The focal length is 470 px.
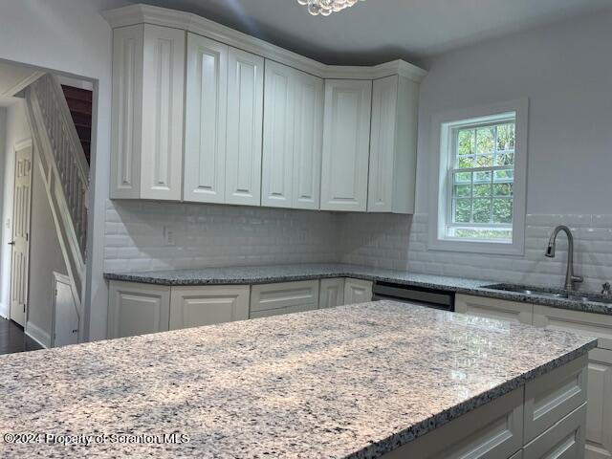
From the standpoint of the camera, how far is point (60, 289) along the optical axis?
4.04 meters

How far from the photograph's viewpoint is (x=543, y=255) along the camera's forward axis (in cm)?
311

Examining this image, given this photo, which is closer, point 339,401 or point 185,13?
point 339,401

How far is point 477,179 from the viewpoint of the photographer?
361cm

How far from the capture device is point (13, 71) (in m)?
4.11

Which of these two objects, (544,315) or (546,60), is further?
(546,60)

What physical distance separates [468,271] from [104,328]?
2.55m

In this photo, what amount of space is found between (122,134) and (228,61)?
85 centimetres

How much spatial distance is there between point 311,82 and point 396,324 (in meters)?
2.59

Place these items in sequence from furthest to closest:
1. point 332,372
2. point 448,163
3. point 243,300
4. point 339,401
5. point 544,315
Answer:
1. point 448,163
2. point 243,300
3. point 544,315
4. point 332,372
5. point 339,401

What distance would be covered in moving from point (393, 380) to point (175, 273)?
2318 mm

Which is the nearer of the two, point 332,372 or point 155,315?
point 332,372

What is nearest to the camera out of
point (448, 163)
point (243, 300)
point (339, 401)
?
point (339, 401)

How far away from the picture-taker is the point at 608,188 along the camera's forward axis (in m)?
2.85

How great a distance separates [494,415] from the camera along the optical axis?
1092mm

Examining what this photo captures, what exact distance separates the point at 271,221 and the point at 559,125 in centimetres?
223

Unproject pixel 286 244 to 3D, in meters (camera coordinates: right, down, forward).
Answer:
(-0.17, 0.13, 4.09)

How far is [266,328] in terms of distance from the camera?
1.49 metres

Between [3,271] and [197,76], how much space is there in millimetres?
4282

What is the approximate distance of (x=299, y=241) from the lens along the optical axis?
13.8 ft

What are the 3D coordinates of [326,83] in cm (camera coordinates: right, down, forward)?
(17, -117, 380)

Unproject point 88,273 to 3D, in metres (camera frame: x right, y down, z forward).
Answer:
(-1.36, 0.28, 2.95)

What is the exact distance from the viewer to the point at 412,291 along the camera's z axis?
3.15m
